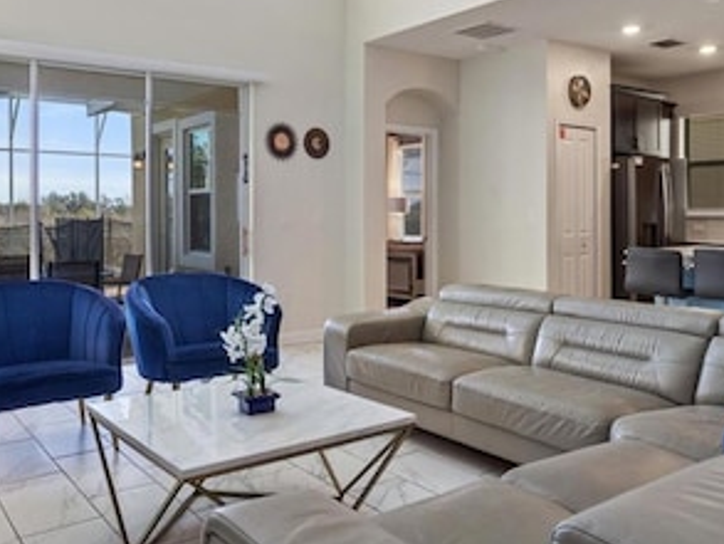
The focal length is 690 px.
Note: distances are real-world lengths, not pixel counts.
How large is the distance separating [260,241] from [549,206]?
263 cm

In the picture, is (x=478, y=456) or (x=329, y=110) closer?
(x=478, y=456)

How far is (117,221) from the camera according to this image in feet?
17.7

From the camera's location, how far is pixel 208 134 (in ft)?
19.9

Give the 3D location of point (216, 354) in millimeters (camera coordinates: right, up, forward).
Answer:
(-795, -433, 3763)

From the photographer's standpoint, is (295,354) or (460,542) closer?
(460,542)

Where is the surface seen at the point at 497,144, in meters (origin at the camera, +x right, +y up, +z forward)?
(1.33, 1.27, 6.69)

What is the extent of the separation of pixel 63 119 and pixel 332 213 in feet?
8.40

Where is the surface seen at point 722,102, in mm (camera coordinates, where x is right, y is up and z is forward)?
(3926, 1873, 7458)

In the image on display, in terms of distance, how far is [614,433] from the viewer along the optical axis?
253cm

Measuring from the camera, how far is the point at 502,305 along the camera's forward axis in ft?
12.7

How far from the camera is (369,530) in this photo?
1.26m

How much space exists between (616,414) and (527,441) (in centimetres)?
39

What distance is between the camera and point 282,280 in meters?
6.32

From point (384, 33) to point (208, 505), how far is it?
4.56 meters

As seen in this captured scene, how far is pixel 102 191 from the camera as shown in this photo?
5.31 m

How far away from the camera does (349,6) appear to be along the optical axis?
6490 millimetres

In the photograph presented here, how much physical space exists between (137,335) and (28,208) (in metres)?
1.94

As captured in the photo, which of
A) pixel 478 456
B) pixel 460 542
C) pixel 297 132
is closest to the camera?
pixel 460 542

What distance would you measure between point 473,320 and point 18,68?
3.76 meters

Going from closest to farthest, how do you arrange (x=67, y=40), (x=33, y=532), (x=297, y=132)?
(x=33, y=532) → (x=67, y=40) → (x=297, y=132)

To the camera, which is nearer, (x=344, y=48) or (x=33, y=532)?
(x=33, y=532)

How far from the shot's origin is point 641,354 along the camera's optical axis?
3.12 m
